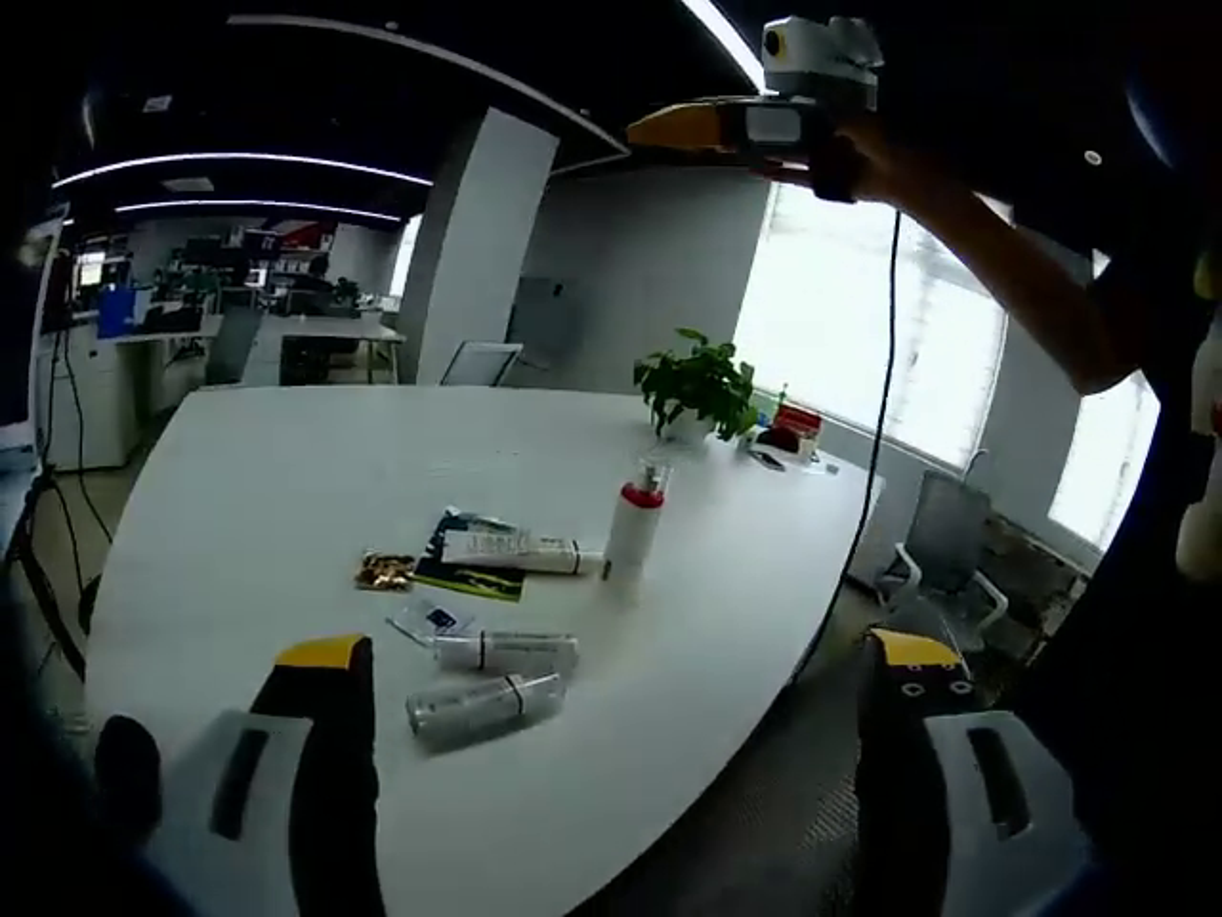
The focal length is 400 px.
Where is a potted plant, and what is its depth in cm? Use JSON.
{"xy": [697, 383], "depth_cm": 111.7}
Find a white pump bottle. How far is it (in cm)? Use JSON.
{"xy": [629, 532], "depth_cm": 41.9}
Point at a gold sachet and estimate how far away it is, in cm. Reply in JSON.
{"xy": [386, 570], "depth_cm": 36.8}
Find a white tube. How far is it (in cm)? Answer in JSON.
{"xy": [518, 554], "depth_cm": 43.6}
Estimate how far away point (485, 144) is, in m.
2.199
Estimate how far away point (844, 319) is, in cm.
218.8
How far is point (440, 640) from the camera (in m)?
0.283
